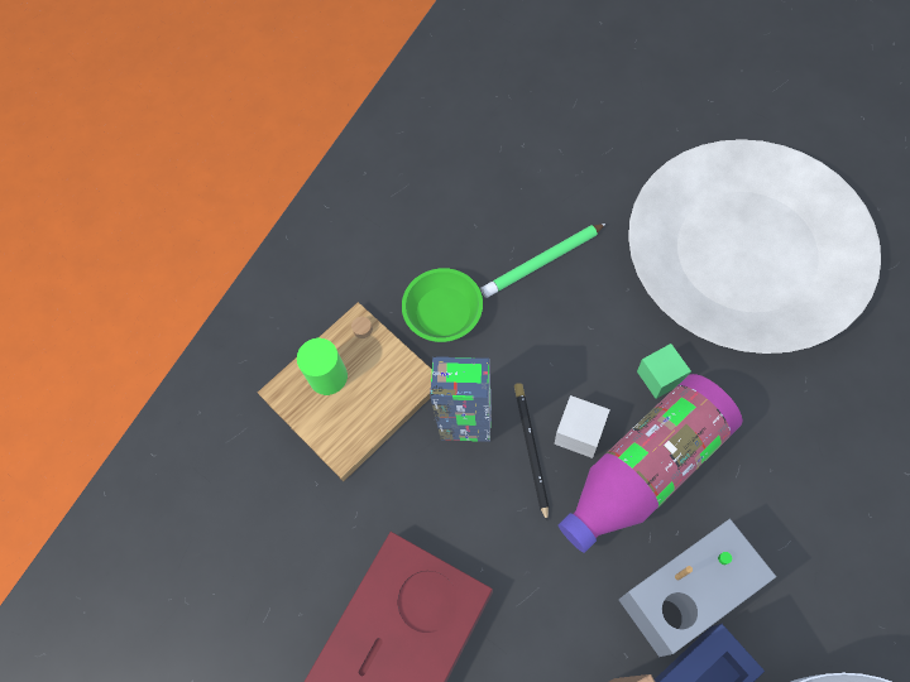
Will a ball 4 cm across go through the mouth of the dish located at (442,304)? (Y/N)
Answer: Y
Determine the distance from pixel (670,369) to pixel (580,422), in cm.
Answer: Approx. 9 cm
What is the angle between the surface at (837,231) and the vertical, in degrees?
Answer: Approx. 67 degrees
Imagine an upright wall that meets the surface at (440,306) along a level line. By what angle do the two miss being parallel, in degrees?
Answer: Approx. 90 degrees
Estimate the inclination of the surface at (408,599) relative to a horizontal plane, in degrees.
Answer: Approx. 0 degrees
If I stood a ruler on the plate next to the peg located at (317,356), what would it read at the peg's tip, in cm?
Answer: Approx. 5 cm
